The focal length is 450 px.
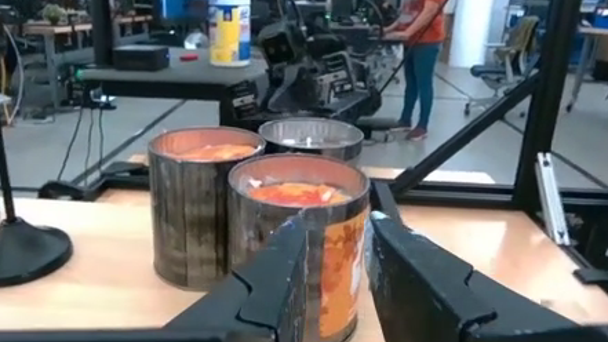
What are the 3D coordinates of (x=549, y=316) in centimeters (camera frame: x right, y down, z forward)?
(3.3, 2.0, 6.2)

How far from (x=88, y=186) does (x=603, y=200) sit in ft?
2.86

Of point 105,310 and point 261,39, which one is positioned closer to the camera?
point 105,310

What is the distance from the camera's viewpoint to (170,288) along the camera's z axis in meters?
0.28

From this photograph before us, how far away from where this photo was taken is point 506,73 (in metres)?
4.79

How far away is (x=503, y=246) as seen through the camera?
660mm

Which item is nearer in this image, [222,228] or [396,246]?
[396,246]

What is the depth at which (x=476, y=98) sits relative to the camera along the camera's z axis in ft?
14.56

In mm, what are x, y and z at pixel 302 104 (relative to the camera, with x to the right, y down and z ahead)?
(-2, -86, 568)

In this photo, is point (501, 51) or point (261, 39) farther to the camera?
point (501, 51)

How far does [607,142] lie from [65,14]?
548.5cm

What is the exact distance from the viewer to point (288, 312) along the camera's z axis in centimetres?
7.0

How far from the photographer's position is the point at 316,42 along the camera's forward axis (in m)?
0.61

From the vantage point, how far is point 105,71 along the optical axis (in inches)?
43.43

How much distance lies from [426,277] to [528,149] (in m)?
0.77

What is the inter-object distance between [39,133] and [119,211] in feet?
13.36

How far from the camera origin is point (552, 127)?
738 millimetres

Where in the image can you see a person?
(422, 24)
